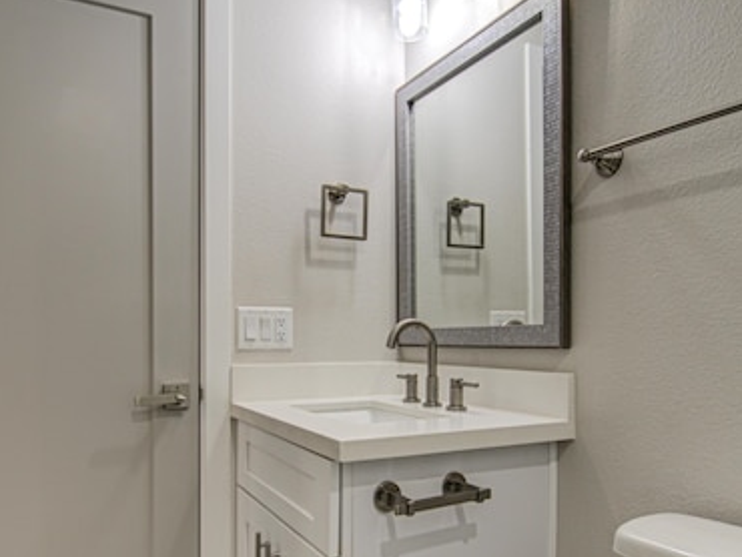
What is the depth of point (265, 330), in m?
1.529
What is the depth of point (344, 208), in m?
1.639
